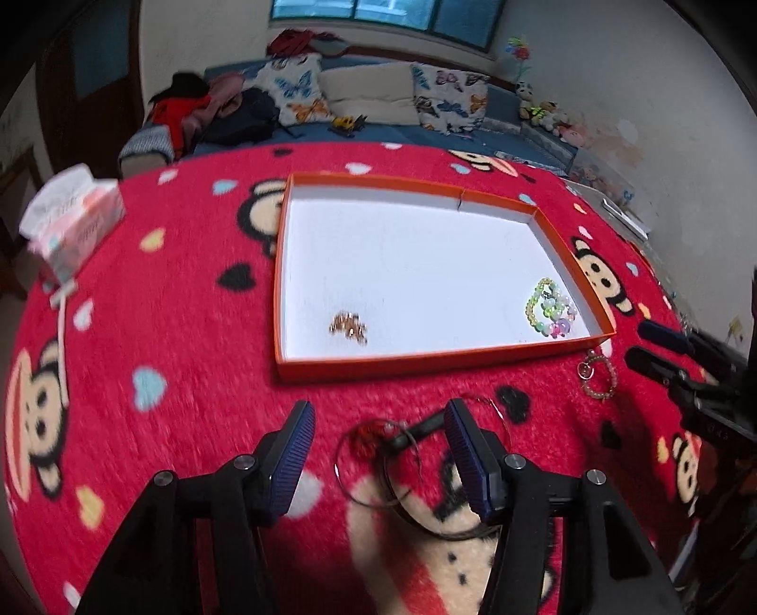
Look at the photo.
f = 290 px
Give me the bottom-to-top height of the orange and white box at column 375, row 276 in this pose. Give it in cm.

3.0

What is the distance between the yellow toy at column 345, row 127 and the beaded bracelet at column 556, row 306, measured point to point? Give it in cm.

134.5

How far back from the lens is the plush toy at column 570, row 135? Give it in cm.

141.8

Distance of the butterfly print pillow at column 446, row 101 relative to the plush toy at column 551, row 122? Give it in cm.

87.7

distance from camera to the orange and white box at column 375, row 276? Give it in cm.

22.3

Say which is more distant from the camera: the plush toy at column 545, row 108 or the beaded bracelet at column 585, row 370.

plush toy

